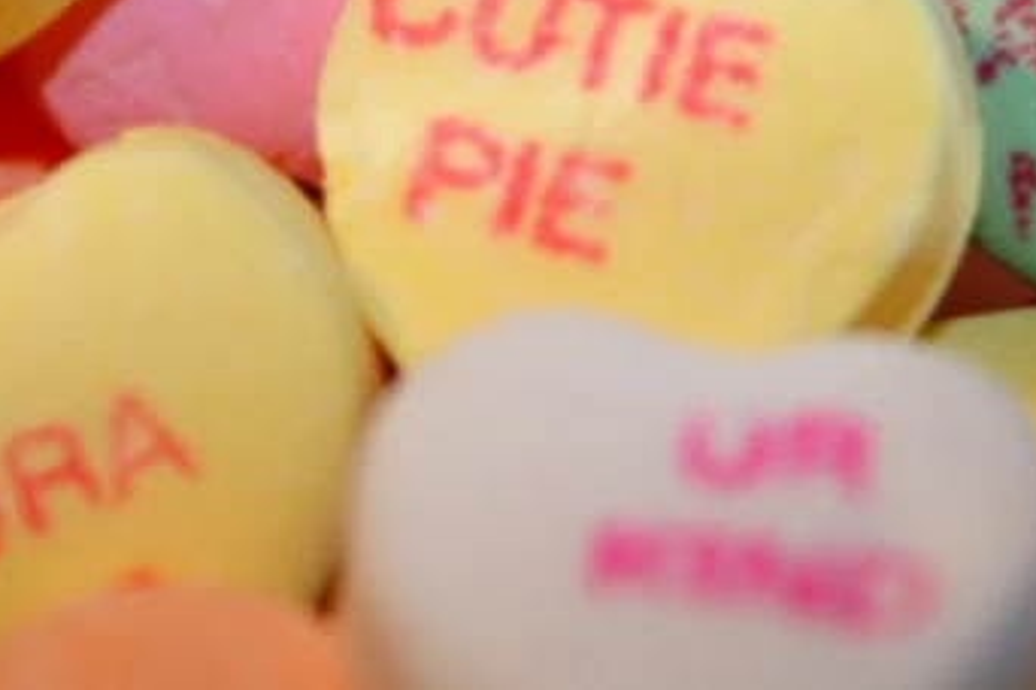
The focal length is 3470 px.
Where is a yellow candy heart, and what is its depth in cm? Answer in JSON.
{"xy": [640, 122], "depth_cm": 9.3}
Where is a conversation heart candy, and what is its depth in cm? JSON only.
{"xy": [704, 519], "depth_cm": 8.0}
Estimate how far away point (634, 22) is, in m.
0.095
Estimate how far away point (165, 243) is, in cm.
9.6
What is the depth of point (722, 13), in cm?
9.4
